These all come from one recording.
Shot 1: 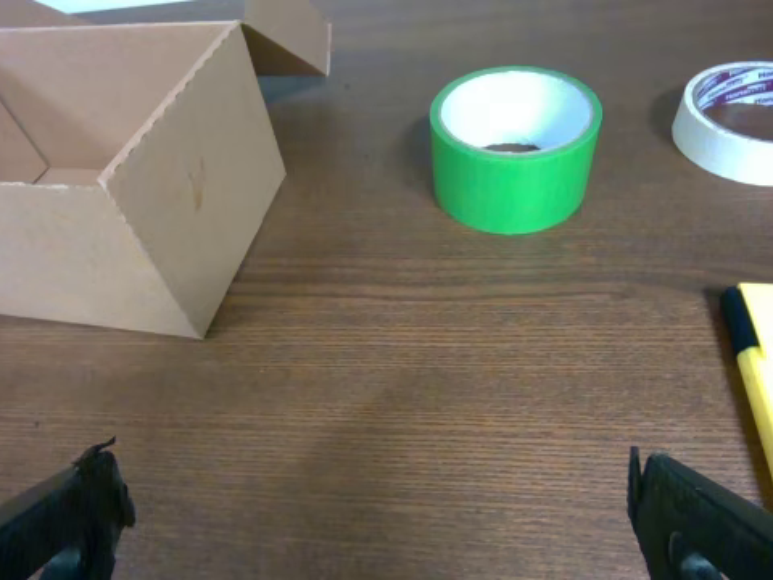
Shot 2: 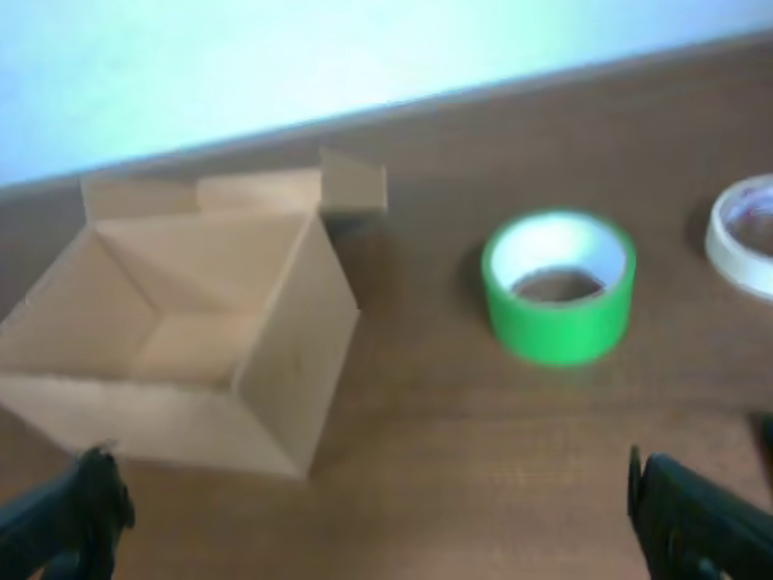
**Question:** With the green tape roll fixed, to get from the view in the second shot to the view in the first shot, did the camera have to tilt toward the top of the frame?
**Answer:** No

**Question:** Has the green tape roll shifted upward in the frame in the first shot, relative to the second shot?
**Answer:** Yes

